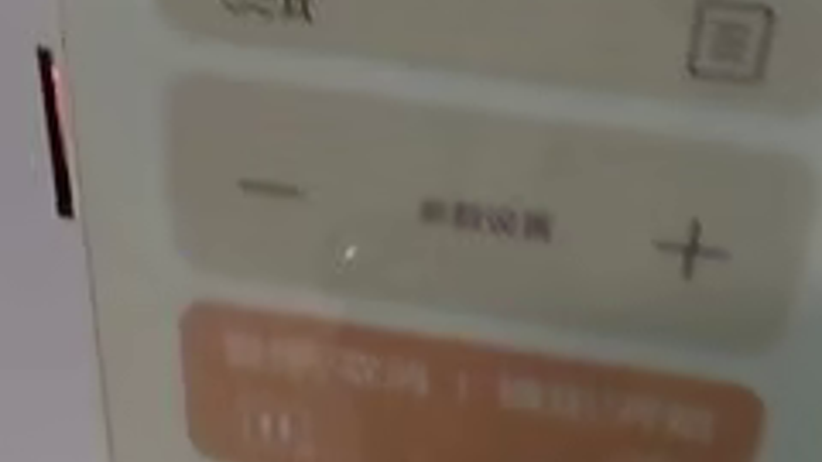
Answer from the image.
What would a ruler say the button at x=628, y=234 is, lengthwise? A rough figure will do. 6 centimeters
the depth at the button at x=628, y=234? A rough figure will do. 12 centimeters
